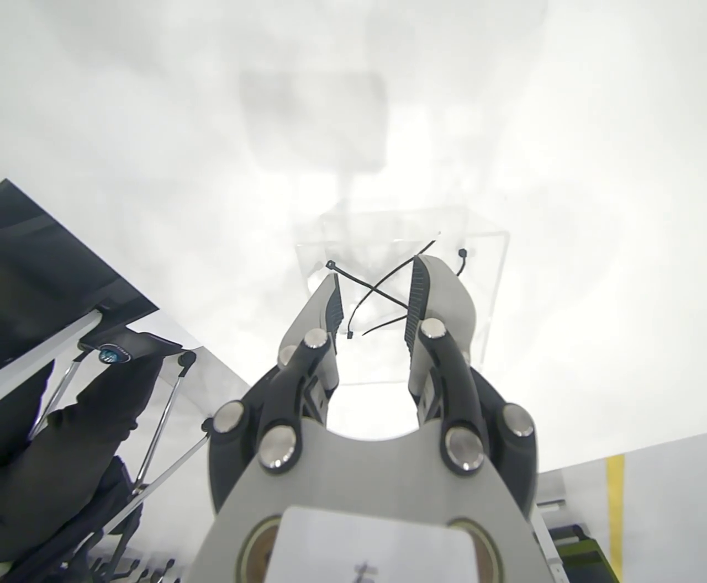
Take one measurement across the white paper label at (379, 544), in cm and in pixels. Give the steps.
Actual span ≈ 3.6 cm
Opposite edges: (275, 544), (473, 544)
Apparent span = 473 - 275 = 198 px
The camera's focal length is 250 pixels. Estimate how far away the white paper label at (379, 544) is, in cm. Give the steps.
Distance = focal length · actual span / apparent span = 250 · 3.6 / 198 = 4.5 cm
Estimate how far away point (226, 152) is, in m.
0.129
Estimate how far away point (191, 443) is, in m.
1.411
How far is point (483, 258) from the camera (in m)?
0.157
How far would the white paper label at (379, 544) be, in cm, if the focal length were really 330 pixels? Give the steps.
Distance = focal length · actual span / apparent span = 330 · 3.6 / 198 = 6.0 cm
